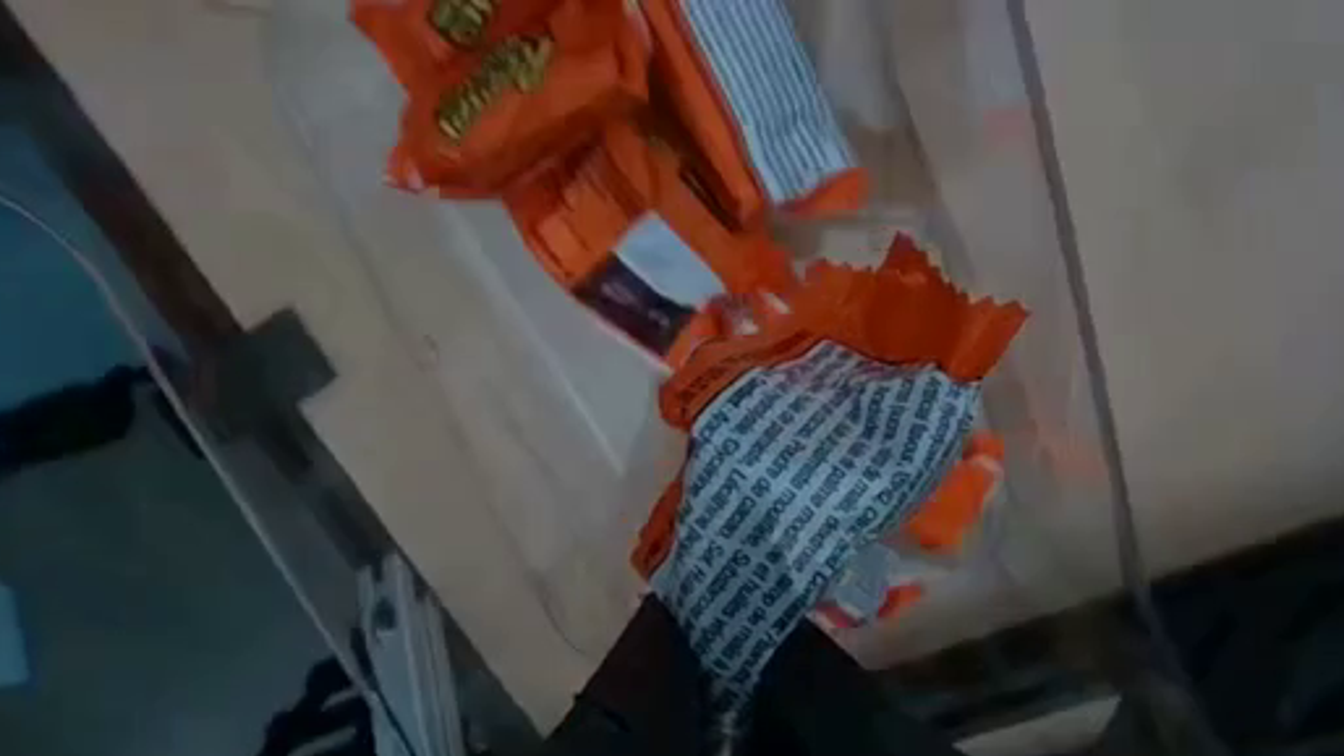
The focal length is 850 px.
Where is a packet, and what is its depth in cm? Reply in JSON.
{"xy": [730, 61], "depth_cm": 18.3}
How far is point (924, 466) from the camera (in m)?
0.087
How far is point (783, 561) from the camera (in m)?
0.087
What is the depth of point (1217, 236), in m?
0.207
